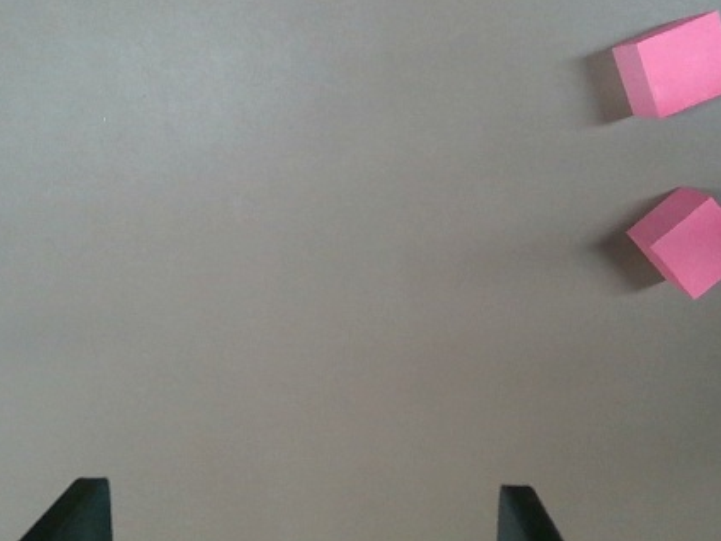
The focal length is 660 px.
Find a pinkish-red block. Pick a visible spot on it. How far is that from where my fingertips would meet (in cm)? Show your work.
Where the fingertips would meet: pixel (305, 518), depth ~ 16.4 cm
Pinkish-red block: pixel (675, 67), depth ~ 48.4 cm
Forward = object depth - fingertip depth = 48.4 - 16.4 = 32.0 cm
Right of the fingertips ~ 25.3 cm
Down from the fingertips ~ -21.2 cm
Distance = sqrt(forward**2 + right**2 + down**2) = sqrt(32.0**2 + 25.3**2 + (-21.2)**2) = 46.0 cm
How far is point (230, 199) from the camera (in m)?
0.59
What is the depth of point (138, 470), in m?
0.67
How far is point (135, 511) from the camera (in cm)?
68.2
